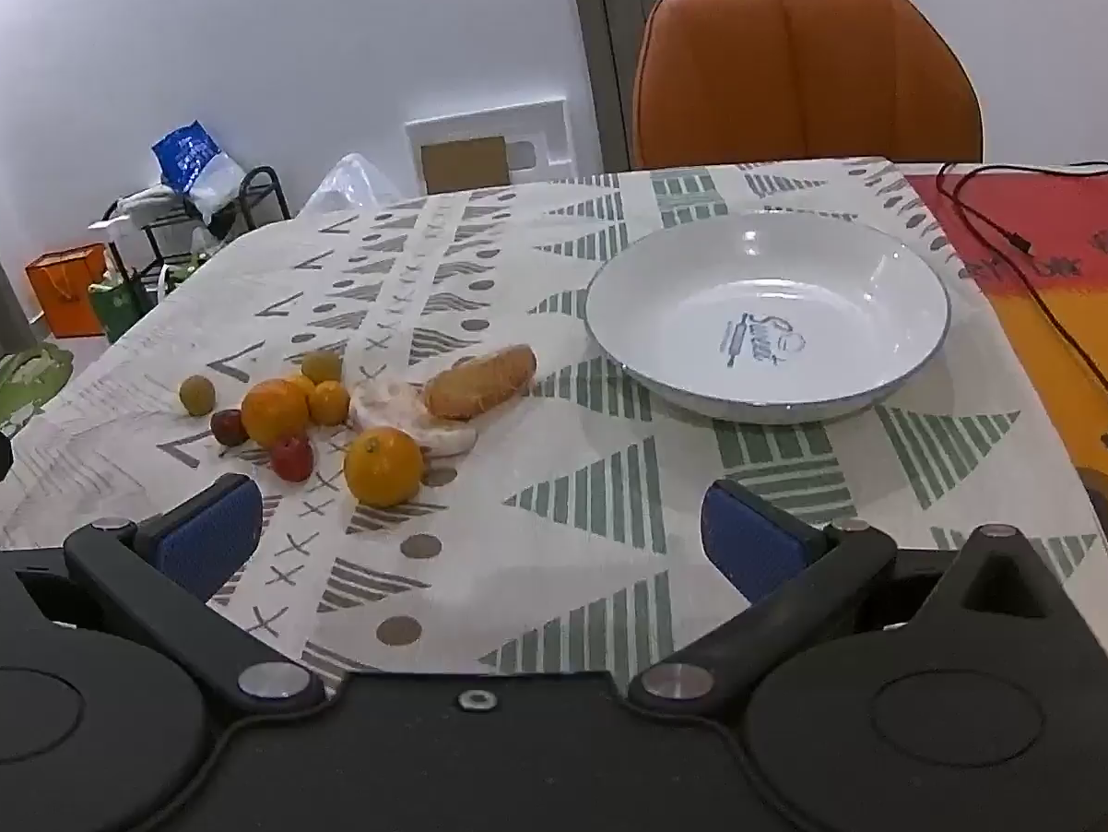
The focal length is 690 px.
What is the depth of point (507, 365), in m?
0.385
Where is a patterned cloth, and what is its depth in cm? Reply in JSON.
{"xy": [552, 547], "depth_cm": 28.9}
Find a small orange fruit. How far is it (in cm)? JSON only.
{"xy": [383, 459], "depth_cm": 32.2}
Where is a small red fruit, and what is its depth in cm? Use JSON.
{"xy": [291, 459], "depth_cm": 36.1}
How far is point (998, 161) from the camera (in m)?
1.114
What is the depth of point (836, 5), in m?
0.765
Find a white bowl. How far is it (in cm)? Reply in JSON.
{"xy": [762, 318], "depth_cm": 39.4}
